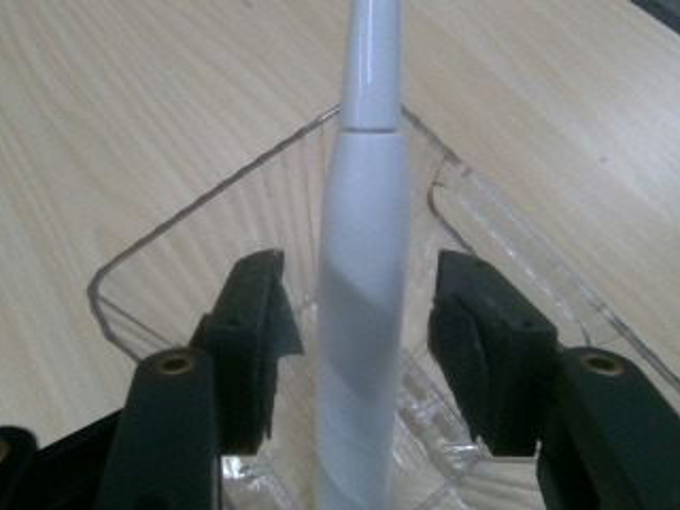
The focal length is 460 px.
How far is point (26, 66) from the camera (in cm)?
27.8
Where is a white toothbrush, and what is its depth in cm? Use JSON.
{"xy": [364, 200], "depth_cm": 8.8}
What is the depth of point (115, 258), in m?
0.22
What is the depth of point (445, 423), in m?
0.19
